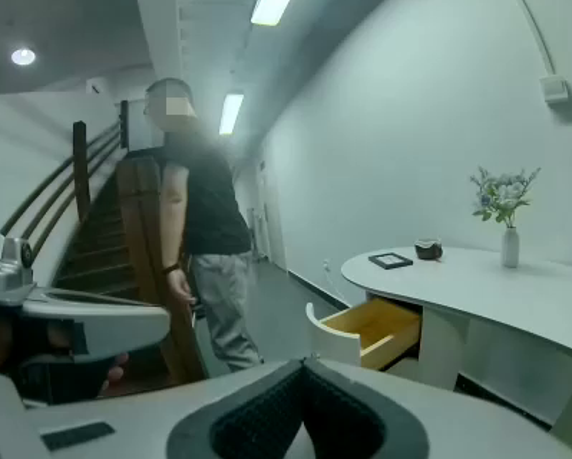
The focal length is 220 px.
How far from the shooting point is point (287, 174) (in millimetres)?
2647

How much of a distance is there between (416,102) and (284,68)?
1870mm

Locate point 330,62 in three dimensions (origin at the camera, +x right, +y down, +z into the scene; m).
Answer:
(0.329, -1.347, 1.517)

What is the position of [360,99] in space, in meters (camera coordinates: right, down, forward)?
(0.472, -0.865, 1.290)

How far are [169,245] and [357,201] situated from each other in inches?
47.99

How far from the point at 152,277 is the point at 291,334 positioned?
1190mm

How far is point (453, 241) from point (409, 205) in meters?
0.311

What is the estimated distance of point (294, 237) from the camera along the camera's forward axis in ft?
8.811

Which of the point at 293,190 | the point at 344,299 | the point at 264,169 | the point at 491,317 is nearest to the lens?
the point at 491,317

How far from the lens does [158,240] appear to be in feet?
2.720

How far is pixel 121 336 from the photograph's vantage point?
11.0cm

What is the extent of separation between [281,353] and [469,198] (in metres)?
1.469

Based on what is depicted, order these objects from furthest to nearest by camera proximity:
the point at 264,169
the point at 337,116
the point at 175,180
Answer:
the point at 264,169 → the point at 337,116 → the point at 175,180

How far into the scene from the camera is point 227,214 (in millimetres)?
832

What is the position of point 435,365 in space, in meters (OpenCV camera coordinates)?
(0.490, 0.439, 0.535)

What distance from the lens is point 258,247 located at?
4.197 m

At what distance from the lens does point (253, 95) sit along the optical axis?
2.721 metres

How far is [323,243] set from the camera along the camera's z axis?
2.024m

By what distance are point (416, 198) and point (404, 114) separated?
0.455m

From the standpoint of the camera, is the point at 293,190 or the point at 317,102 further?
the point at 293,190

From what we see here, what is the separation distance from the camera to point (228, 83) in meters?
2.380

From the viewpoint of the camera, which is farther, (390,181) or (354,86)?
(354,86)

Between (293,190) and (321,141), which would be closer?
(321,141)
